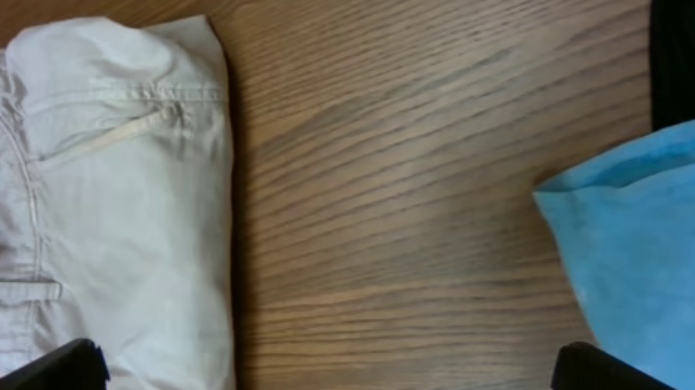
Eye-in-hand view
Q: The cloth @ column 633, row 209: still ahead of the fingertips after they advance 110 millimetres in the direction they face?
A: Yep
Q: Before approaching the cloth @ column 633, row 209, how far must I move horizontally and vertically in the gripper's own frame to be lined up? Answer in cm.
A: right: 15.7; down: 4.0
